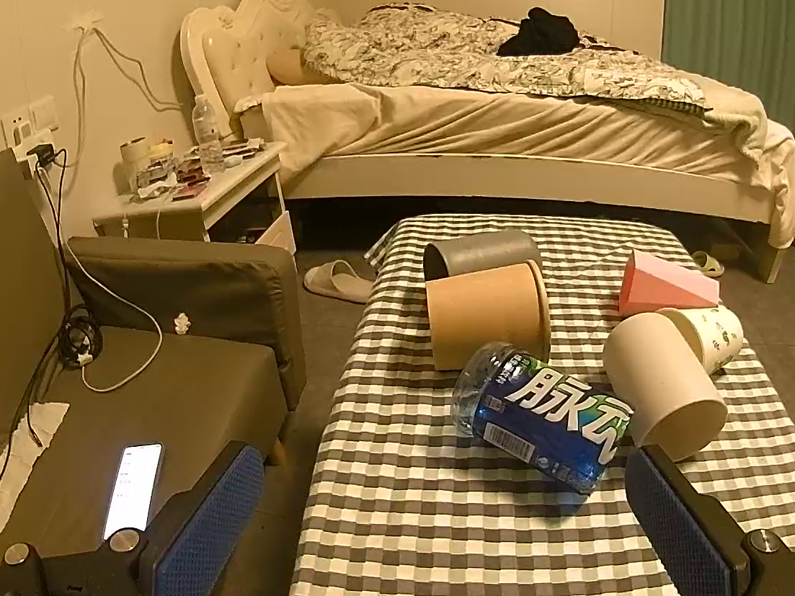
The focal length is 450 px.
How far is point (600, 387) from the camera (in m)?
0.351
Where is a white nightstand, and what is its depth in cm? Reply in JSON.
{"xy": [189, 219], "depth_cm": 85.8}
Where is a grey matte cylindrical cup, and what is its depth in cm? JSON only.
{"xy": [489, 248], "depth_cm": 40.7}
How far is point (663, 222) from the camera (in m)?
1.564
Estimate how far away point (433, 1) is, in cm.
217.4
